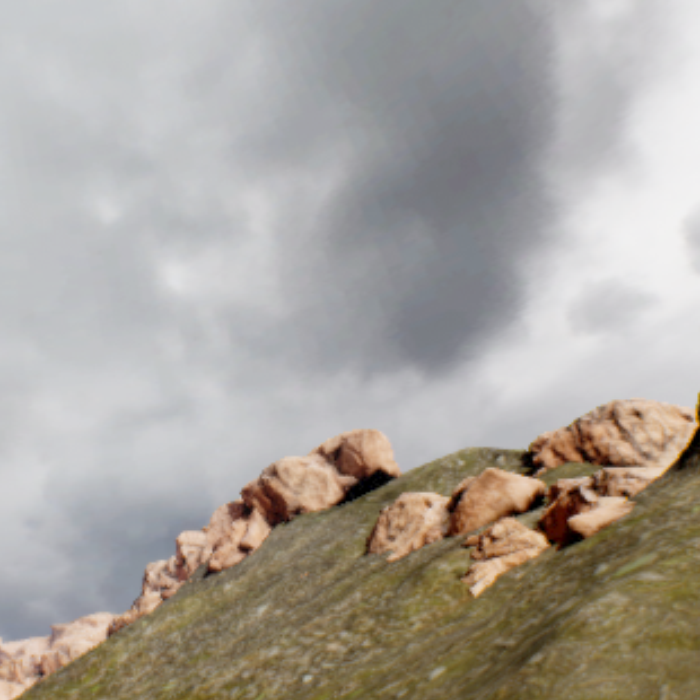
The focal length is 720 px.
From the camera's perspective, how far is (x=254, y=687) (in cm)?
4868

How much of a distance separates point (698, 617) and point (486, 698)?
17.7ft

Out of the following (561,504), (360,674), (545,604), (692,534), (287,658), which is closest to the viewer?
(692,534)

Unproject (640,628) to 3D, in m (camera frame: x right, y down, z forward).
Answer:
(6.80, 6.88, 19.46)

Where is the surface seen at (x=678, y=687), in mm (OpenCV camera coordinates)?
(6226, 6711, 15852)

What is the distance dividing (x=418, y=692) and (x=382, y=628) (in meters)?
24.6

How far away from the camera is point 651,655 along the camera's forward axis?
1768cm

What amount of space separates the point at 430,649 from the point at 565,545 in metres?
8.48

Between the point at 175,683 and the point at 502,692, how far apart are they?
177 ft

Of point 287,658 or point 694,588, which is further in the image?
point 287,658

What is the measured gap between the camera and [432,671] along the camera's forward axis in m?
29.7

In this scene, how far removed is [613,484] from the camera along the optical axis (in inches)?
2288

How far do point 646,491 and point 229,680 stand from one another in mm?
31467

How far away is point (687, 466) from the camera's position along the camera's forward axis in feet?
129

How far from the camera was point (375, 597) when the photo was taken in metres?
59.8

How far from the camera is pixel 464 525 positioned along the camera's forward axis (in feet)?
233

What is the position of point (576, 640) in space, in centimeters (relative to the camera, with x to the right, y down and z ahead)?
(549, 746, 1996)

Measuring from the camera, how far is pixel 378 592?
6094cm

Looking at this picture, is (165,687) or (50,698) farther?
(50,698)

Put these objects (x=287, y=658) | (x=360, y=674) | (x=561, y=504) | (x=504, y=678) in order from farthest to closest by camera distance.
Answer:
1. (x=561, y=504)
2. (x=287, y=658)
3. (x=360, y=674)
4. (x=504, y=678)

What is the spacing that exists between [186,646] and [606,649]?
2618 inches

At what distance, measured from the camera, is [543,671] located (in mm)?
18936
